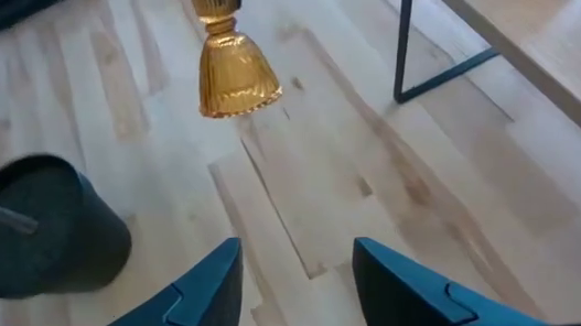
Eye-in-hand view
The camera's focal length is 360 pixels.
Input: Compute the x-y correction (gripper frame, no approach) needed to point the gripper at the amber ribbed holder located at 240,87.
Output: 0.033 m left, 0.037 m up
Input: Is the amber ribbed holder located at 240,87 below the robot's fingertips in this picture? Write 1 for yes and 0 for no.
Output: 0
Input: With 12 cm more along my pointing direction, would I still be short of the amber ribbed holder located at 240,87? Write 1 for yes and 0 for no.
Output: 1
